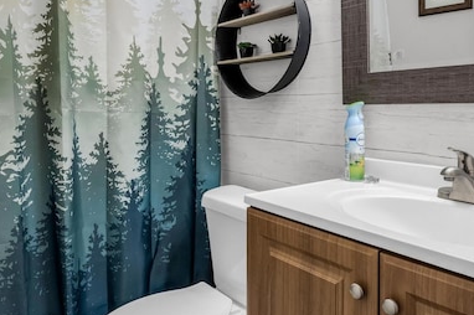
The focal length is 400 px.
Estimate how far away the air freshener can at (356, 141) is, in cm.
122.2
